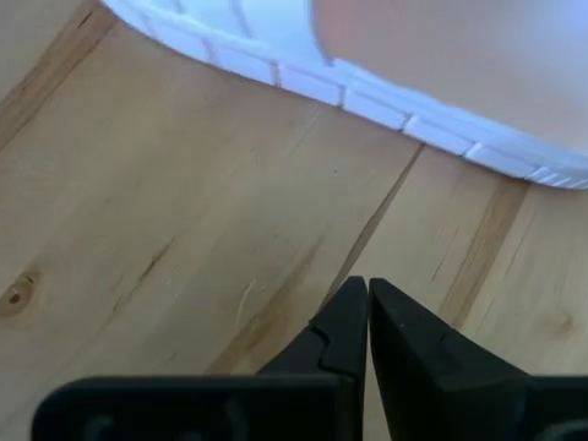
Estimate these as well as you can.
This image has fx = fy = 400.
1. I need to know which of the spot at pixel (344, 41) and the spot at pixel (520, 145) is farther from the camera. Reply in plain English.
The spot at pixel (344, 41) is deeper.
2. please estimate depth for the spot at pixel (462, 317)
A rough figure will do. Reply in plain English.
13 centimeters from the camera.
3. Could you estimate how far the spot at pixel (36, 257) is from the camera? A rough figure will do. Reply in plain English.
It's roughly 13 centimeters from the lens.
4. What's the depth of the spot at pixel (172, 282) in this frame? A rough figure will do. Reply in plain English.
I'd say 13 centimeters.
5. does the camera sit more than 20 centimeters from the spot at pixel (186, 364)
no
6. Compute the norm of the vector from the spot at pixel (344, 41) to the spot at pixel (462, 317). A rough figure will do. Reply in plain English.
About 11 centimeters, straight-line.
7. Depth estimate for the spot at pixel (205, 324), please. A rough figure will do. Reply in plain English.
Maybe 13 centimeters.
